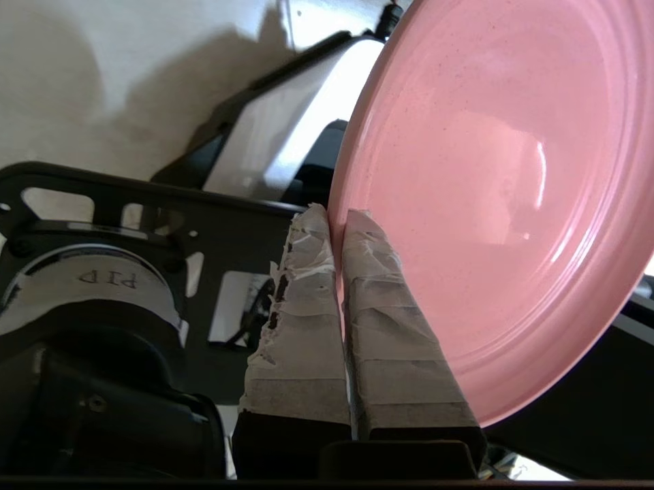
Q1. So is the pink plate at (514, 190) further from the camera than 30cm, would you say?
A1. no

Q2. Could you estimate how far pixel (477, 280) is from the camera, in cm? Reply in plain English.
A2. Pixel (477, 280) lies at roughly 20.4cm from the camera.

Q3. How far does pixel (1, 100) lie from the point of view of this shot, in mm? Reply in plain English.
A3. The camera sees pixel (1, 100) at a depth of 558mm.

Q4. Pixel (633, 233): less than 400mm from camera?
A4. yes

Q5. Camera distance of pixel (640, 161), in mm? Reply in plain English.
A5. Looking through the camera, pixel (640, 161) is about 214mm away.

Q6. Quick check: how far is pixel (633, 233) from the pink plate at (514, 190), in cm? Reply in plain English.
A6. Going straight from pixel (633, 233) to the pink plate at (514, 190) covers 7.1cm.

